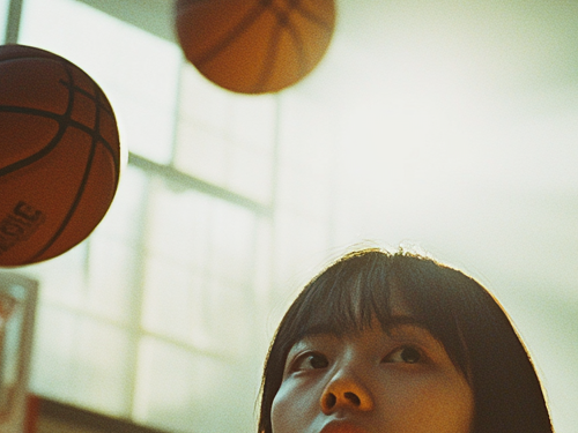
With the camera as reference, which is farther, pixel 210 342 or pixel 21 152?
pixel 210 342

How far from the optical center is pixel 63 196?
2.90 meters

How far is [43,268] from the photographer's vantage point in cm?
608

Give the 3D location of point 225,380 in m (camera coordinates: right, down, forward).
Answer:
(-0.32, 0.84, 6.65)

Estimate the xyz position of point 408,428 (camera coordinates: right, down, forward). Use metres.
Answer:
(0.13, 0.22, 1.36)

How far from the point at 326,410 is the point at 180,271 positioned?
17.3ft

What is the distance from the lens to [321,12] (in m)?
4.40

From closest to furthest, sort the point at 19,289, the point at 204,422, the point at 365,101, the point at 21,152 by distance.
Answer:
the point at 21,152, the point at 19,289, the point at 204,422, the point at 365,101

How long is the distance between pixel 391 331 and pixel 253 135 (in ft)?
19.4

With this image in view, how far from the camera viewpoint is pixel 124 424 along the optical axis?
243 inches

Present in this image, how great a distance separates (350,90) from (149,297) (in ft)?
7.04

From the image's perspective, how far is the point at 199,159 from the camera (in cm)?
696

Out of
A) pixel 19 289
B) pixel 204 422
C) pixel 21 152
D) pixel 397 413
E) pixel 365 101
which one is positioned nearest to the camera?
pixel 397 413

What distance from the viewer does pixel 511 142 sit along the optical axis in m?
7.95

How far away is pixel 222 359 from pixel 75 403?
0.90m

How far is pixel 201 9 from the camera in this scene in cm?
428

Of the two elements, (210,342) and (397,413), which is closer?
(397,413)

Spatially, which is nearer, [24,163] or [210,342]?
[24,163]

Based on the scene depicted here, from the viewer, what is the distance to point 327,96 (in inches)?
311

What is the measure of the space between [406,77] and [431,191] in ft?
2.59

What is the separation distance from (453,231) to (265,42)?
4031 millimetres

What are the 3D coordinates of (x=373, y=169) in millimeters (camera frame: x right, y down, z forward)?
(521, -287, 8001)

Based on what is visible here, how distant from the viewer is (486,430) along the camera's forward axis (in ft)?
4.72
